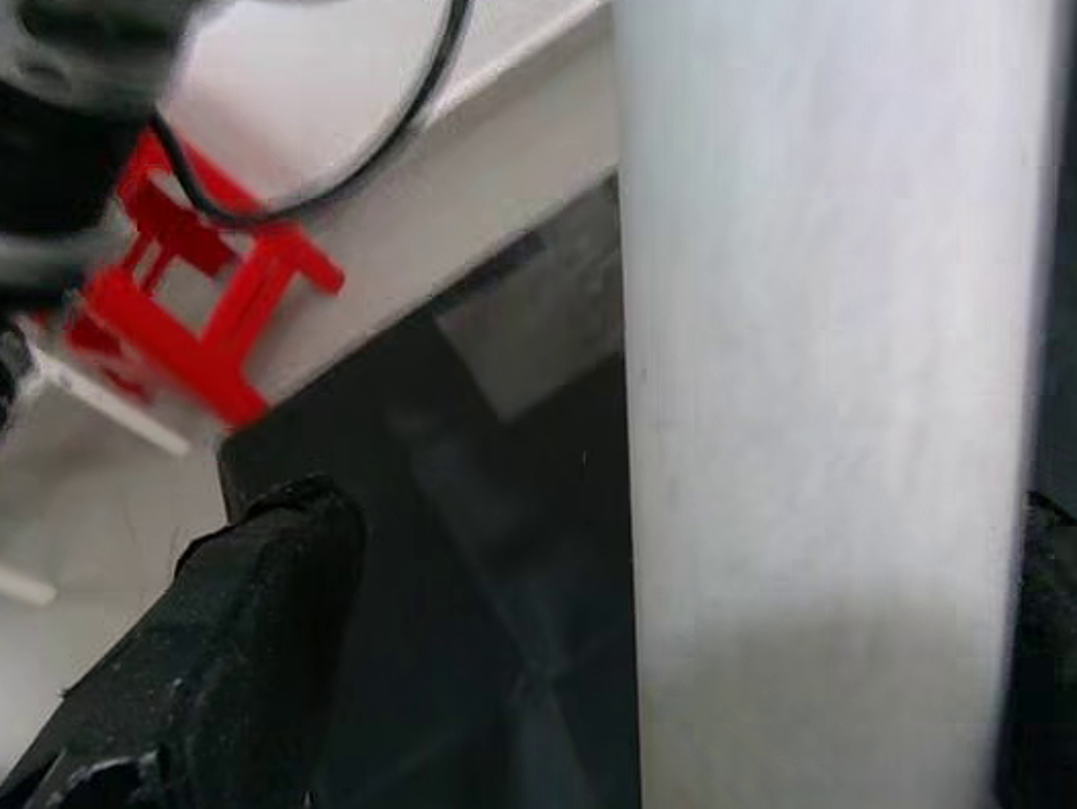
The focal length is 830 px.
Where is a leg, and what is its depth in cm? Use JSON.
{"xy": [830, 451], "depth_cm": 6.2}
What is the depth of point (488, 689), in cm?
24.5
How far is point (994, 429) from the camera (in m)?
0.07
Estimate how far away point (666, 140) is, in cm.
6.5
